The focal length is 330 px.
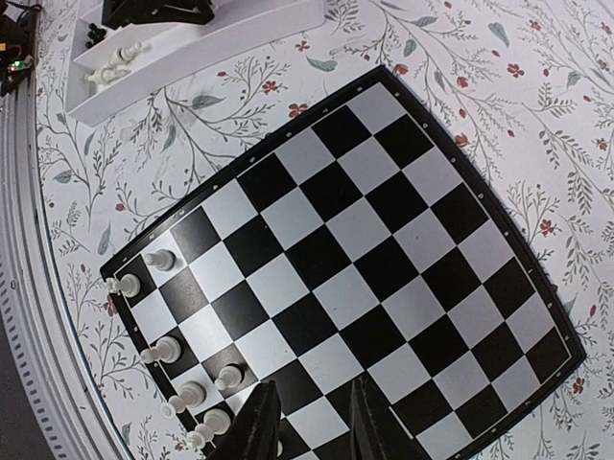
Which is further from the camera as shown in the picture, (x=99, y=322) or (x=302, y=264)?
(x=99, y=322)

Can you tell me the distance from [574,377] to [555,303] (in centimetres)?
7.8

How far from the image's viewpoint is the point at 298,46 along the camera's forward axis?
258 mm

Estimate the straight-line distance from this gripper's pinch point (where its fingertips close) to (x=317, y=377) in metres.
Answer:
0.115

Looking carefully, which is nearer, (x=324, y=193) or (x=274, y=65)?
(x=324, y=193)

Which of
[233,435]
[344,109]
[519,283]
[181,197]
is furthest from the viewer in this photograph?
[181,197]

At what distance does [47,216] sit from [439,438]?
1.336ft

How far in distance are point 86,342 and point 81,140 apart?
0.203 metres

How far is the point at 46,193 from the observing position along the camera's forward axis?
274mm

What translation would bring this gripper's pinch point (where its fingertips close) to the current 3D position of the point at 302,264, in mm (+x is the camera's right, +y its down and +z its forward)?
(-5, -29, 118)

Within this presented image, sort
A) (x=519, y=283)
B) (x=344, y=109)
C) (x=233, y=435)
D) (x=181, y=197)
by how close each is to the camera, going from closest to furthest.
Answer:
(x=233, y=435), (x=519, y=283), (x=344, y=109), (x=181, y=197)

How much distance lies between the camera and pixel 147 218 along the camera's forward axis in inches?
9.86

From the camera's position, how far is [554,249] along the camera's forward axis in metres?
0.205

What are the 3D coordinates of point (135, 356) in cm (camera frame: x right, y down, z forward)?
(-14.5, 10.8, 23.4)

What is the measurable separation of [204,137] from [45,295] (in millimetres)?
233

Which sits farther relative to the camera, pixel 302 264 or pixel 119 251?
pixel 119 251

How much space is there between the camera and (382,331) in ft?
0.651

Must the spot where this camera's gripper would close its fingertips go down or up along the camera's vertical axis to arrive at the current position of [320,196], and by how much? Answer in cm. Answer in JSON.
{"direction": "up", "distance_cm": 7.3}

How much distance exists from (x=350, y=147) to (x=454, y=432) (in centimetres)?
21.4

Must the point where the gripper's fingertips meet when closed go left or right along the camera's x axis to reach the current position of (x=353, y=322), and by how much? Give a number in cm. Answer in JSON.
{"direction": "right", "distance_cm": 2.7}

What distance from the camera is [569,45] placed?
0.743 ft

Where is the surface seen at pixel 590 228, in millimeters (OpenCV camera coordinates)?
(234, 0, 202)

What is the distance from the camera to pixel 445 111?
23.2 centimetres

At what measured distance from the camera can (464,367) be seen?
18.7cm

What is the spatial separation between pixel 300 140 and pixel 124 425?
0.950 ft

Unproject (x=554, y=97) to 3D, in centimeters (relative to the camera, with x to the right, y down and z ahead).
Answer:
(22.3, -11.8, 22.2)

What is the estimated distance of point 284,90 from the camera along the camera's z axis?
25.2 centimetres
